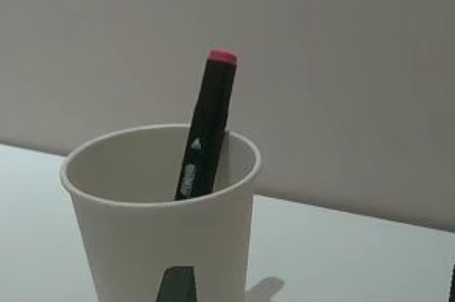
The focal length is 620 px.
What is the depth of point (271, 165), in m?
0.48
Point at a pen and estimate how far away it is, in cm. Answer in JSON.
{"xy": [208, 129], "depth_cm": 29.4}
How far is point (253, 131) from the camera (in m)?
0.48
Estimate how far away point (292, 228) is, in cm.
44.5
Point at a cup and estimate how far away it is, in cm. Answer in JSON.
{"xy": [120, 176], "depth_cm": 30.4}
